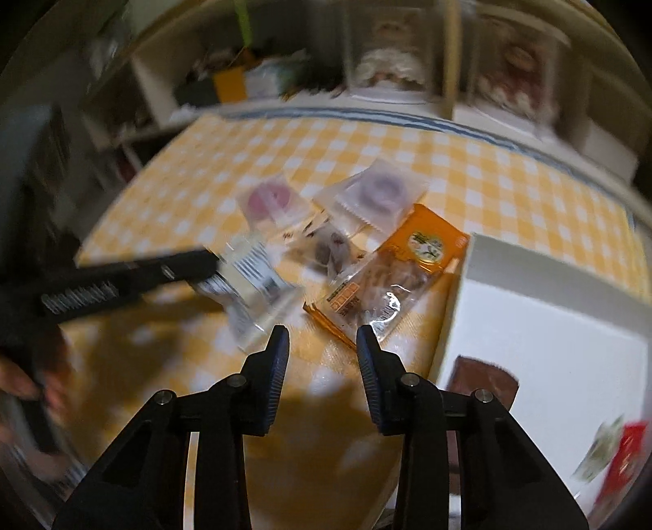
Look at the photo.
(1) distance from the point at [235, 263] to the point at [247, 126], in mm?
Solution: 268
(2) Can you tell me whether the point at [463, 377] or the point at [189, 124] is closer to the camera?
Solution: point at [463, 377]
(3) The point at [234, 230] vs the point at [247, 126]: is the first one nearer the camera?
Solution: yes
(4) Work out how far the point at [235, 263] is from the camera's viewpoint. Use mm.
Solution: 163
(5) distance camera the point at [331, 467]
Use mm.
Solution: 119
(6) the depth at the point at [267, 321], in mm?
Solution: 162
